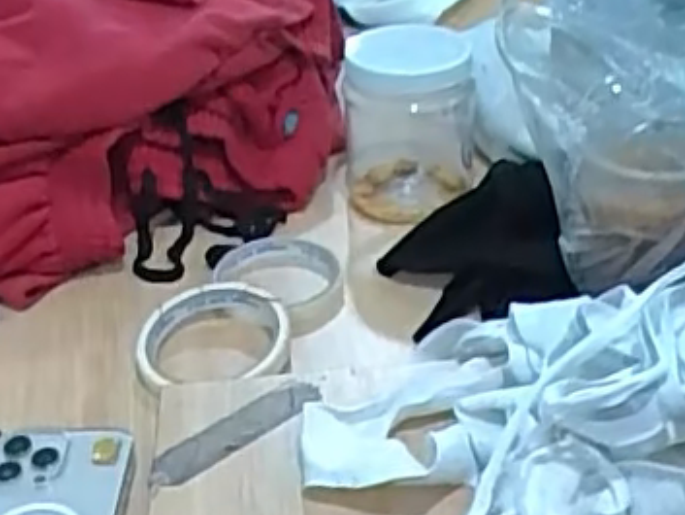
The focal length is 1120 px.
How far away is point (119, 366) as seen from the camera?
69.3 cm

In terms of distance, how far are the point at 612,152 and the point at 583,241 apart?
0.064 meters

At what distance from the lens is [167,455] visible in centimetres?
57.3

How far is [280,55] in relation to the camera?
2.780 feet

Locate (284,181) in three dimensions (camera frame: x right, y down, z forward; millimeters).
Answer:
(-44, -57, 839)

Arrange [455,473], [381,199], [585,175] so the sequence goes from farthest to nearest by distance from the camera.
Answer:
[381,199] > [585,175] > [455,473]

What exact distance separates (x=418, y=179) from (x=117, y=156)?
0.228 metres

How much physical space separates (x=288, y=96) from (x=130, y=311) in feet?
0.707

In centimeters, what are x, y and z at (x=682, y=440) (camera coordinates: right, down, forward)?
(14.6, 7.8, 48.3)

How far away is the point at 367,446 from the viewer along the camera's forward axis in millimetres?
562

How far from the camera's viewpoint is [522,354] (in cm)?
57.0

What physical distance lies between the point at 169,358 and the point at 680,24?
40.5 cm

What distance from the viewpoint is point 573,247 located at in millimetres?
683

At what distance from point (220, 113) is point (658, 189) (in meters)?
0.345

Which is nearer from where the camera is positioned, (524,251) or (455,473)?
(455,473)

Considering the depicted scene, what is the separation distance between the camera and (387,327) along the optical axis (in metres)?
0.747

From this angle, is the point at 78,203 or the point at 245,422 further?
the point at 78,203

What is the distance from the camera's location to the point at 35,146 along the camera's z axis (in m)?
0.763

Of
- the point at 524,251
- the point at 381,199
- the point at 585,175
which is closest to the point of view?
the point at 585,175

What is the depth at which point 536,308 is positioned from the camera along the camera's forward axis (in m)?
0.607

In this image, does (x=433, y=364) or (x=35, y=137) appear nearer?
(x=433, y=364)

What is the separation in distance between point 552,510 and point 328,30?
49.1 centimetres

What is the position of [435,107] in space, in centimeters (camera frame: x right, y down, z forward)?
(6.6, -10.6, 78.9)
